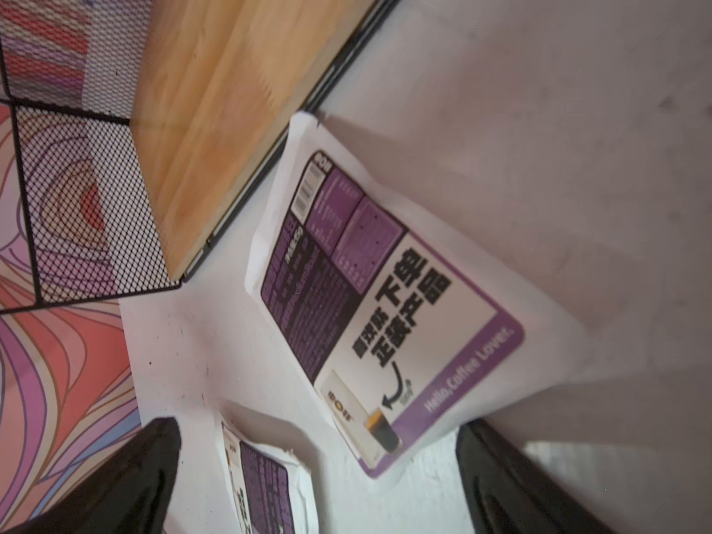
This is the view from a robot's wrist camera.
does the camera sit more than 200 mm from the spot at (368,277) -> no
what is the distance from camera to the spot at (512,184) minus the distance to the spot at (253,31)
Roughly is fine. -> -40 mm
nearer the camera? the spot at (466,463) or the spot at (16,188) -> the spot at (466,463)
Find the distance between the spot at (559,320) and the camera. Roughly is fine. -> 87 mm
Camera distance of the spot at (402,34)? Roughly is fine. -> 103 mm
